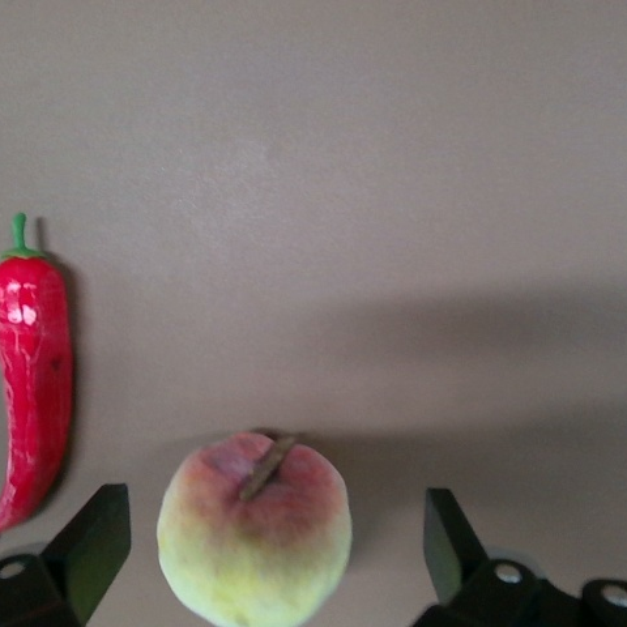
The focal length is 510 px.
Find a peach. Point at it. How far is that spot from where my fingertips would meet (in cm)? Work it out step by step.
Where the fingertips would meet: at (280, 499), depth ≈ 16.4 cm
Peach: at (254, 525), depth ≈ 18.6 cm
Ahead = object depth − fingertip depth = 18.6 − 16.4 = 2.2 cm
Right of the fingertips ≈ -1.1 cm
Down from the fingertips ≈ 1.8 cm
Straight-line distance = √(ahead² + right² + down²) = √(2.2² + (-1.1)² + 1.8²) = 3.0 cm
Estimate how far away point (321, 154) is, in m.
0.228
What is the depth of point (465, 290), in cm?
22.7
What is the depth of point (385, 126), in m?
0.223
